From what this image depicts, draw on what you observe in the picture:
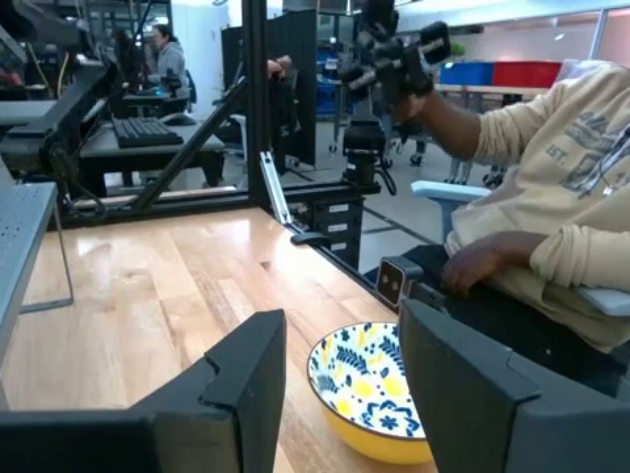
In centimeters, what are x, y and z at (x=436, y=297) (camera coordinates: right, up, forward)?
(12.6, -6.4, 44.8)

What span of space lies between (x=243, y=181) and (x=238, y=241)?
0.25 metres

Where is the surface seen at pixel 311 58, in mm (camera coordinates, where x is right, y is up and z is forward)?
(-24, 1119, 2680)

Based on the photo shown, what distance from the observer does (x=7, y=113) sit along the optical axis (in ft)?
3.37

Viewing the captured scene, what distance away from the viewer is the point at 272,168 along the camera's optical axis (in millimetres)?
793

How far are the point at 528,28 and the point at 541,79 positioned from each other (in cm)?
121.0

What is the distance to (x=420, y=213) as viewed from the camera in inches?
109.74

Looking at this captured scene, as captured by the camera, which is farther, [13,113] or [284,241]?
[13,113]

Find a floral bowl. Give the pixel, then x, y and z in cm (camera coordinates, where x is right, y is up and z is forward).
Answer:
(368,386), at (4.2, -11.9, 33.7)

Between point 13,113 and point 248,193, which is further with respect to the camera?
point 13,113

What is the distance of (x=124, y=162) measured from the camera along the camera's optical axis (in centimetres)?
100.3

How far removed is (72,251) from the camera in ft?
1.94

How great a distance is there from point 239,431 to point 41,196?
1.347 ft

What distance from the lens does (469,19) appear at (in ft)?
12.69

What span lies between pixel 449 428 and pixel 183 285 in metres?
0.47

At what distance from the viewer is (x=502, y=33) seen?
3.88 meters

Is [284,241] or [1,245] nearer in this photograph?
[1,245]

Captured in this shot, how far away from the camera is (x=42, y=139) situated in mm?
603
